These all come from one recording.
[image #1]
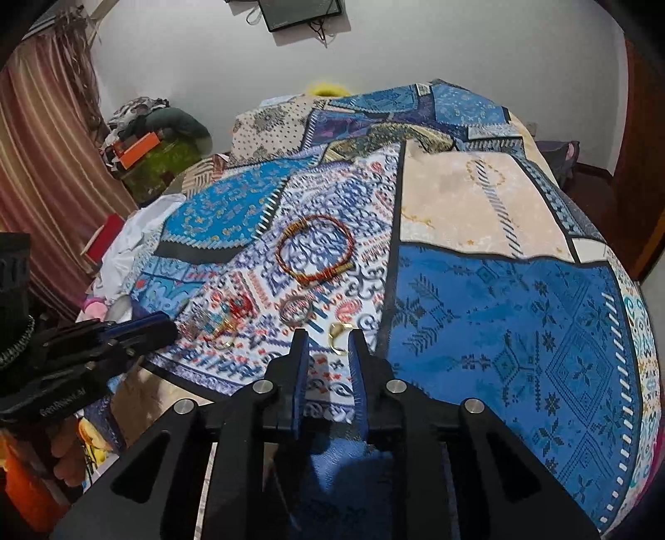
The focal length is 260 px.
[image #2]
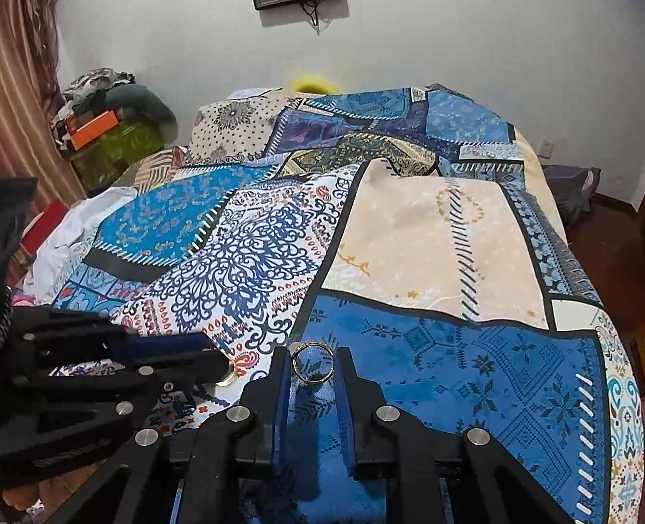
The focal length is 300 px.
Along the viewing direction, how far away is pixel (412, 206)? The depth at pixel (412, 206) is 26.9 cm.
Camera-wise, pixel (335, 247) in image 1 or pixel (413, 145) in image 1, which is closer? When pixel (335, 247) in image 1 and pixel (413, 145) in image 1 are compared by distance to the camera, the closer is pixel (335, 247) in image 1.
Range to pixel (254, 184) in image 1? Looking through the camera, pixel (254, 184) in image 1 is about 38.6 cm away.
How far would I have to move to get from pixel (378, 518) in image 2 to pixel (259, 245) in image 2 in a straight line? Pixel (378, 518) in image 2 and pixel (259, 245) in image 2 are 19.2 cm apart.
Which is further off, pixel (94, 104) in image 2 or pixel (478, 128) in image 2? Looking at pixel (94, 104) in image 2 and pixel (478, 128) in image 2, the one further back is pixel (94, 104) in image 2.
